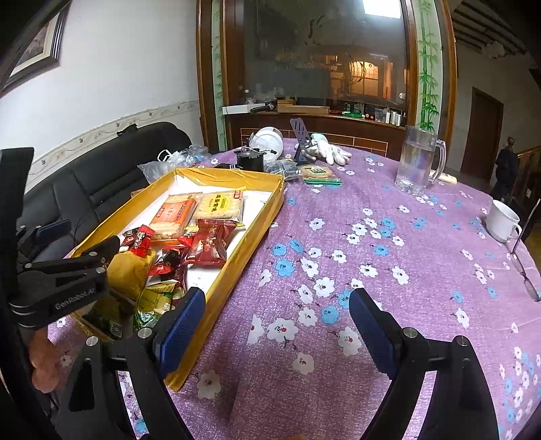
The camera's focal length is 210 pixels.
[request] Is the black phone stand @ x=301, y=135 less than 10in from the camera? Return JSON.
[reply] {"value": false}
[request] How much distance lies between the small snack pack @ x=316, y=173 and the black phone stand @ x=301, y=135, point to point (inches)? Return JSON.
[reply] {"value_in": 4.5}
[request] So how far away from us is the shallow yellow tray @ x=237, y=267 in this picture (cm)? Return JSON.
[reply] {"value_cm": 19.6}
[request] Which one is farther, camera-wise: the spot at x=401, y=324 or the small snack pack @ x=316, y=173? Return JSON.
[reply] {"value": "small snack pack @ x=316, y=173"}
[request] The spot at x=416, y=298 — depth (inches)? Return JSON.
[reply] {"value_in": 7.3}
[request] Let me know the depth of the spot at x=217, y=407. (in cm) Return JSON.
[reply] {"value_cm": 10.8}
